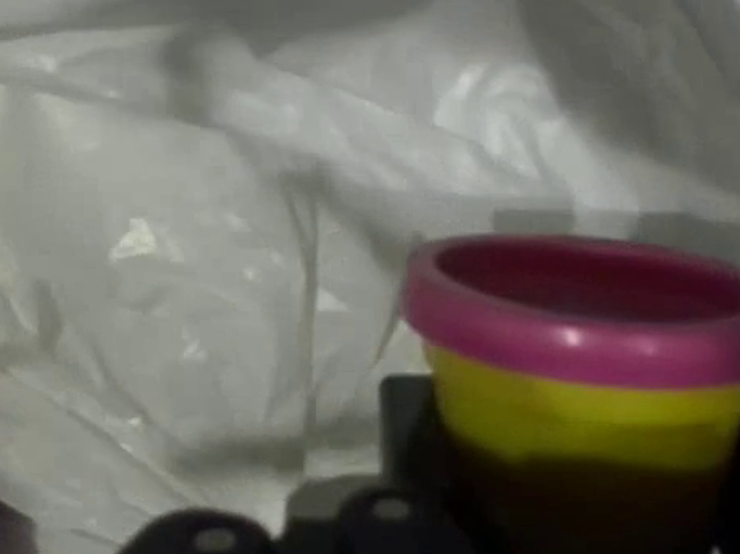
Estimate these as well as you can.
Operator: Compare the depth of point column 426, row 7 and point column 634, row 496. Which is farther?
[A] point column 634, row 496 [B] point column 426, row 7
Robot: [B] point column 426, row 7
Operator: Compare the depth of point column 448, row 551 and point column 568, row 65. Which is farther?
[A] point column 448, row 551 [B] point column 568, row 65
Robot: [B] point column 568, row 65
Operator: Compare the depth of point column 12, row 7 and point column 574, row 100. Which is farther?
[A] point column 574, row 100 [B] point column 12, row 7
Robot: [A] point column 574, row 100
Operator: Let me check the distance from point column 568, row 65 to point column 448, row 551.
[A] 262 mm [B] 415 mm [C] 104 mm [D] 165 mm
Robot: [C] 104 mm
Operator: What's the z-distance of point column 495, row 123 from the camera?
[A] 128 mm [B] 203 mm
Robot: [B] 203 mm
Operator: Tell me how far it is between point column 12, row 7 and point column 574, row 100.
[A] 150 mm [B] 56 mm [C] 92 mm [D] 35 mm
Robot: [C] 92 mm
Operator: What's the 3D distance point column 634, row 496 to point column 495, row 123?
[A] 41 mm [B] 81 mm [C] 160 mm
Robot: [B] 81 mm
